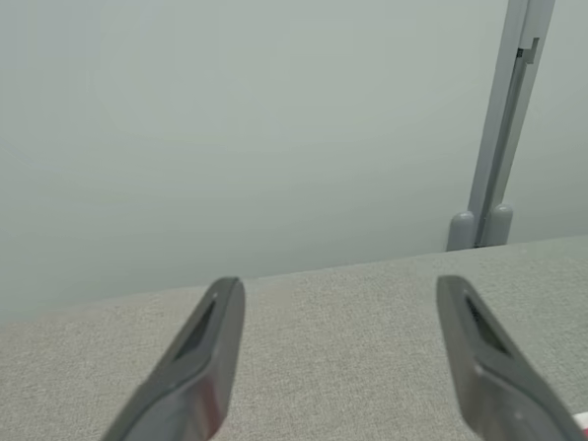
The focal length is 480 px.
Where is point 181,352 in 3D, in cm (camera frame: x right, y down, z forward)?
(-1.9, 2.3, 8.5)

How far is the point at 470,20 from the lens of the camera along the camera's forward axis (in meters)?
0.612

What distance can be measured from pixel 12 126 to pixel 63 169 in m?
0.069

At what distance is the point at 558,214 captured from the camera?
80.7cm

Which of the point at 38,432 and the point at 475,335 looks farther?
the point at 38,432

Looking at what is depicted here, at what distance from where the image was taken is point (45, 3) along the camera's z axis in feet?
1.762

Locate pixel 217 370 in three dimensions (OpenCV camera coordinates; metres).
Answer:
(-0.013, 0.025, 0.083)

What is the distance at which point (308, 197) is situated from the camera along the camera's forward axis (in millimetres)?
707

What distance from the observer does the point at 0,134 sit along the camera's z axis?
23.60 inches

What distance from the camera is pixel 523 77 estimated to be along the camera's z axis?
0.668 m

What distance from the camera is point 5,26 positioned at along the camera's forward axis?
0.543 metres

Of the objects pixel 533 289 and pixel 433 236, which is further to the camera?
pixel 433 236

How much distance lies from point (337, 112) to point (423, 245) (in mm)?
276

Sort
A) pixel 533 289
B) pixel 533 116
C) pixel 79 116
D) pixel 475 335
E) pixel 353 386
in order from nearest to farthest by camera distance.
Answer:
pixel 475 335
pixel 353 386
pixel 533 289
pixel 79 116
pixel 533 116

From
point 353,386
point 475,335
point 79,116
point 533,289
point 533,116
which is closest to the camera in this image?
point 475,335

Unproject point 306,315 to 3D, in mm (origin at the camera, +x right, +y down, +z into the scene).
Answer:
(12, 81, 415)

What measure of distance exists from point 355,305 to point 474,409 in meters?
0.347

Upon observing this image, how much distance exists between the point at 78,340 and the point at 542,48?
26.29 inches

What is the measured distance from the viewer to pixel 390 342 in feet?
1.225

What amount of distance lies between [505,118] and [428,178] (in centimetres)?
14.4

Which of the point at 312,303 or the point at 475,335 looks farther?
the point at 312,303

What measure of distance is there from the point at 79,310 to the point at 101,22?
30.7 centimetres

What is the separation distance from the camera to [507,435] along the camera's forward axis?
0.066 meters
